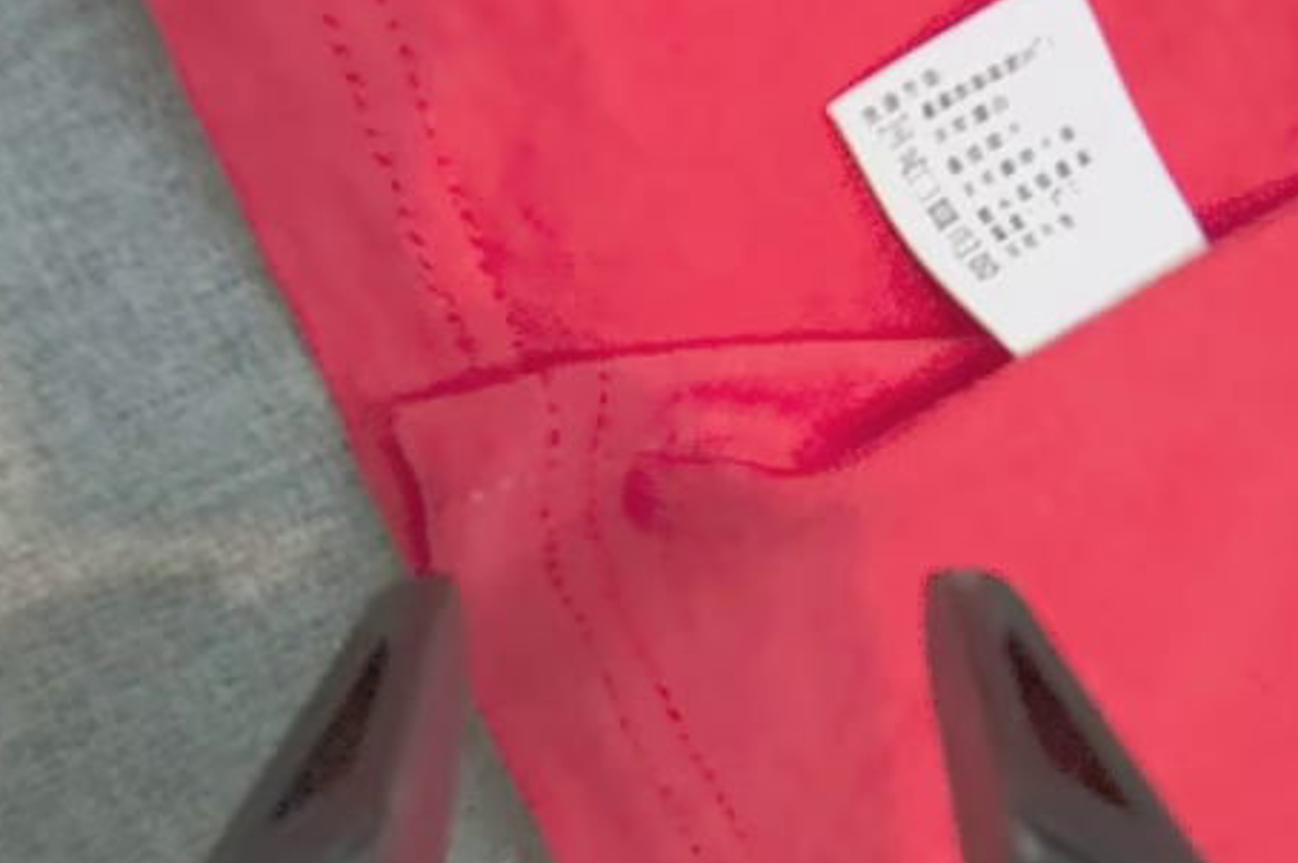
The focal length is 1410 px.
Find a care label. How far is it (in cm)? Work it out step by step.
Position in the image: (996, 138)
Opposite edges: (942, 31), (1103, 308)
Size in the image = sqrt((1103 - 942)^2 + (308 - 31)^2) = 320 px
Physical size: about 3.0 cm
Depth = focal length * physical size / size in the image = 1410 * 3.0 / 320 = 13.2 cm
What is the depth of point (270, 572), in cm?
12.2
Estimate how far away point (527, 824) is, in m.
0.136
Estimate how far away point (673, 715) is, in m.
0.131
